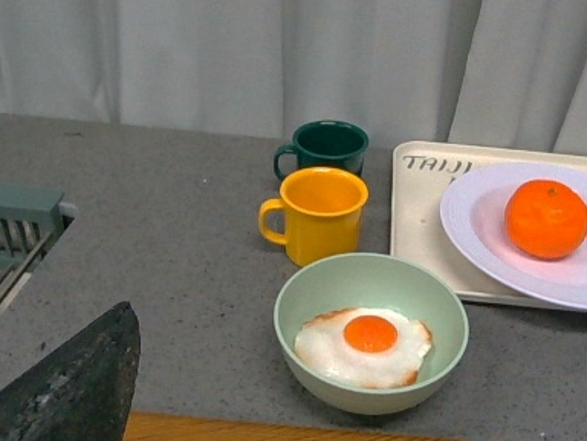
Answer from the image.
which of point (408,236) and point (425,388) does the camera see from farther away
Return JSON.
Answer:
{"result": "point (408,236)"}
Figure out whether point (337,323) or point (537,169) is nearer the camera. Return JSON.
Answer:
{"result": "point (337,323)"}
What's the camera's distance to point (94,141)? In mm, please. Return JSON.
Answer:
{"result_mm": 757}
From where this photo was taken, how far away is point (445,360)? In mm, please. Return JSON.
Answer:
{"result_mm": 412}
